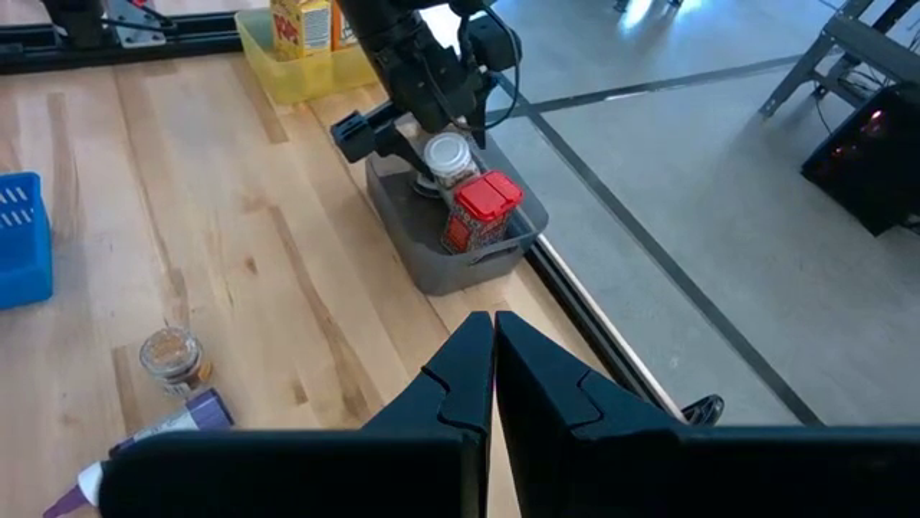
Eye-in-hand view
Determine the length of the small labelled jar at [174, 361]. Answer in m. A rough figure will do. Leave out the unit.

0.06

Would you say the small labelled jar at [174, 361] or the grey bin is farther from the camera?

grey bin

